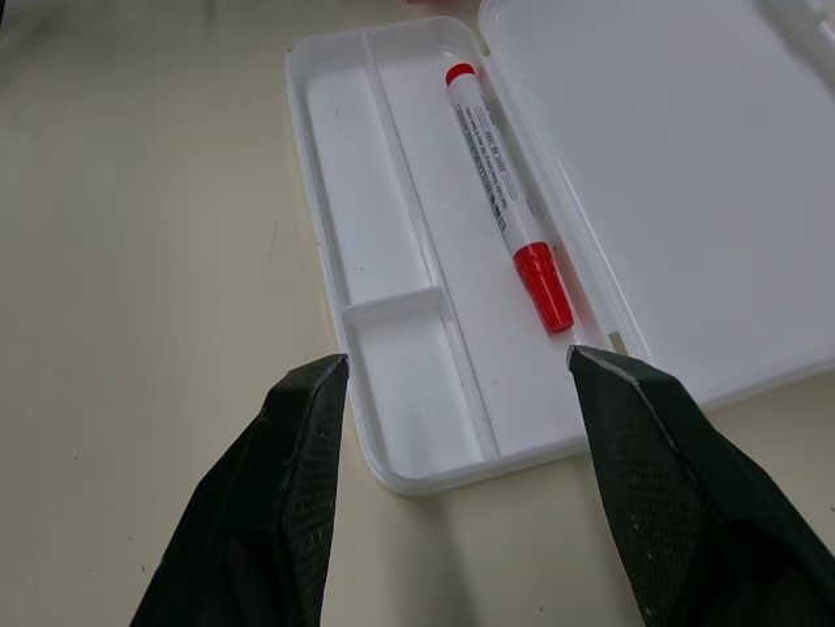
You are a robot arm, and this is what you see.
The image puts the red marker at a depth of 19.4 cm.
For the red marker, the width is 1.3 cm.
